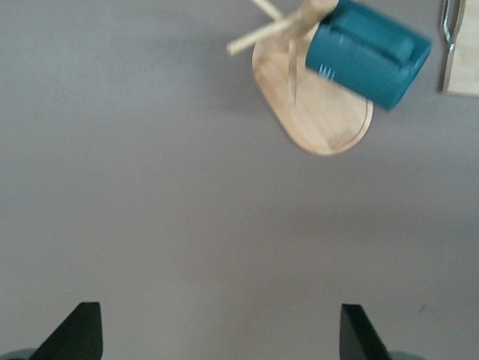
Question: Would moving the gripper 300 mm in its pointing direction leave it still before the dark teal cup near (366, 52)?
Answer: Nope

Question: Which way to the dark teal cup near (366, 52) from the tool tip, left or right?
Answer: right

